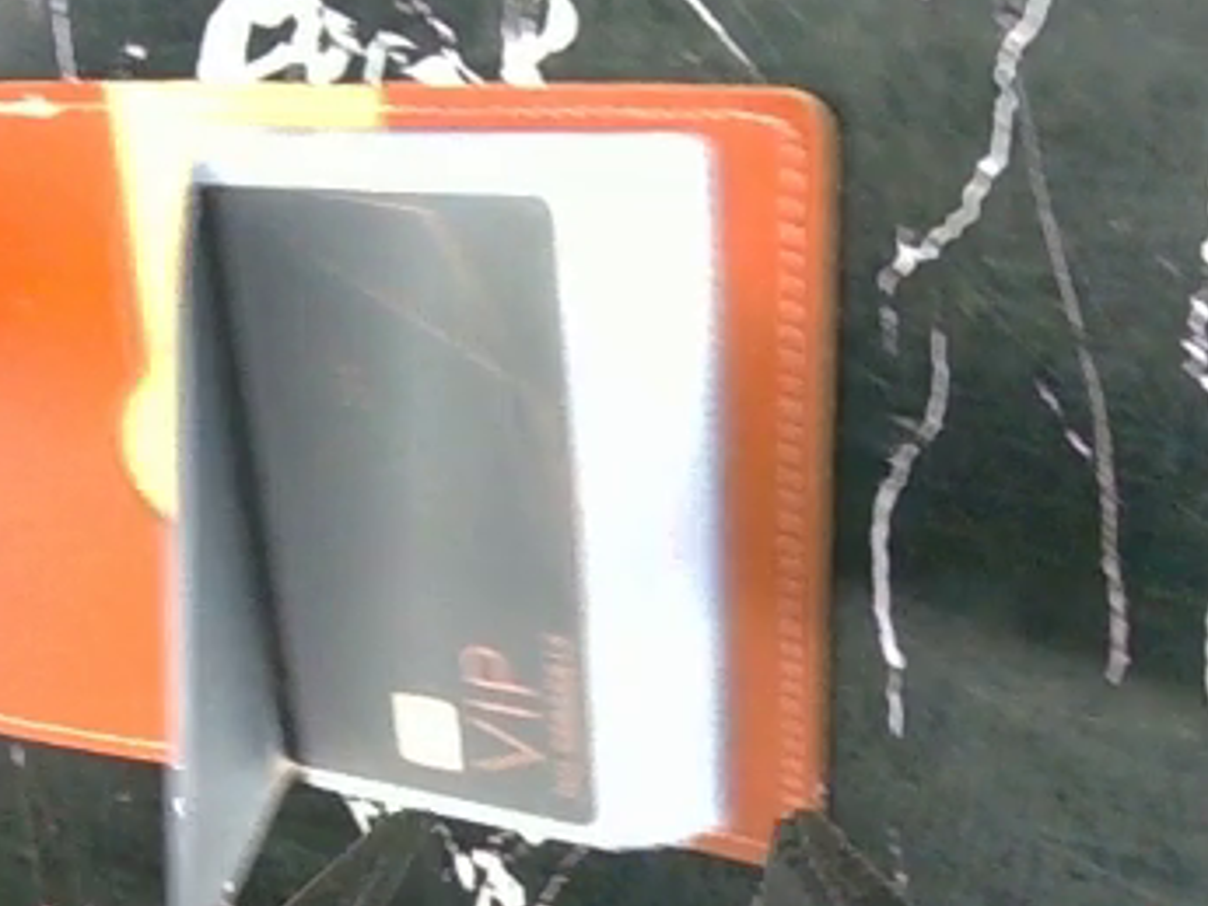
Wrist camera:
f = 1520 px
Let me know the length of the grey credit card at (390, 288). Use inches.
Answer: 3.3 in
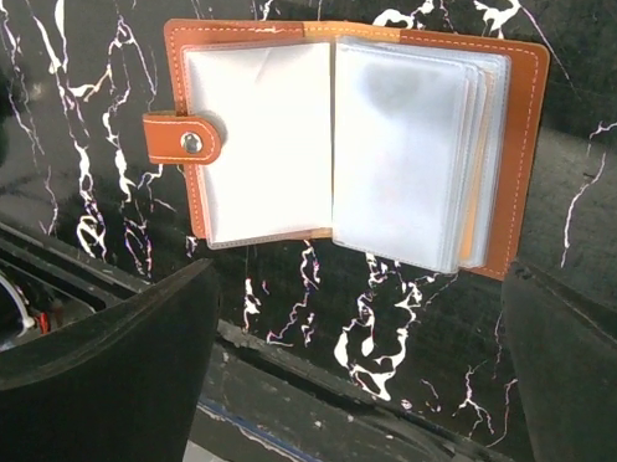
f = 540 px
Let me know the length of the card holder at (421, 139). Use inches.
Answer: 6.4 in
